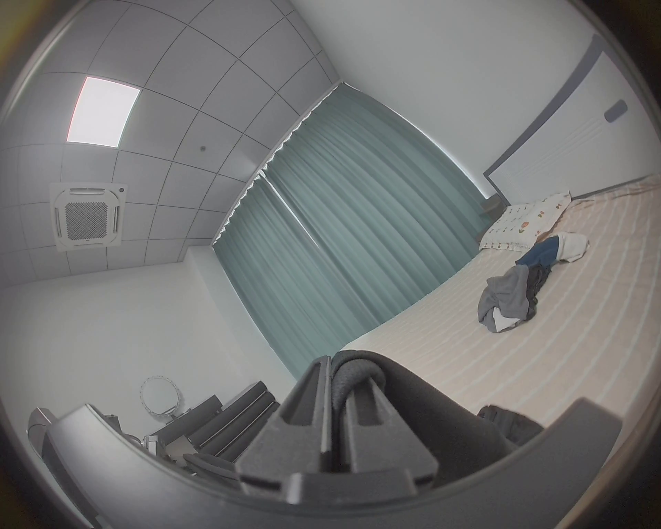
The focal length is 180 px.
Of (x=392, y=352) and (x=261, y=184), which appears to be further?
(x=261, y=184)

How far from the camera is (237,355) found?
2.231 meters

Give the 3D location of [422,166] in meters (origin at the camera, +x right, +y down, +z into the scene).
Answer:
(0.929, -0.989, 1.534)

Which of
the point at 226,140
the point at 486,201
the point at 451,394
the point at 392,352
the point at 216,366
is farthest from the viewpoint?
the point at 216,366

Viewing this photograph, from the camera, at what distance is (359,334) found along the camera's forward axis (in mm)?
1977

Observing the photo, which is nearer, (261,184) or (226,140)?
(226,140)

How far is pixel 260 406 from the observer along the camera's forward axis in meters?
1.823

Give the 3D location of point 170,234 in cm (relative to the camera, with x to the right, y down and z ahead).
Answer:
(-232.7, -44.2, 202.9)

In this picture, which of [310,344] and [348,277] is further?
[310,344]

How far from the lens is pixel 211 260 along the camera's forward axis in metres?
2.742

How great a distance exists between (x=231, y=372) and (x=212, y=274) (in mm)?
1565

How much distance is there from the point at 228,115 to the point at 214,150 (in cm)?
42.8

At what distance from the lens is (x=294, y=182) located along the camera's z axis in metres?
2.106

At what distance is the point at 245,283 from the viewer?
2.633 metres

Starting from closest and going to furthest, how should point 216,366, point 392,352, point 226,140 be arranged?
point 392,352, point 226,140, point 216,366

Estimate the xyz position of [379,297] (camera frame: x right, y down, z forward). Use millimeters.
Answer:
(528, 340, 1849)

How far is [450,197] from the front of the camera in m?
1.472

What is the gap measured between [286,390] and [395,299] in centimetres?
203.0

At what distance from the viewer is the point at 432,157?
1.483 m

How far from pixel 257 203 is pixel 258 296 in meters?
1.362

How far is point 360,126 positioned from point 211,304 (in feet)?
10.247

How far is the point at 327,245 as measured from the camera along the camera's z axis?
2.018 metres

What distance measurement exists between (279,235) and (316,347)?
1.551m
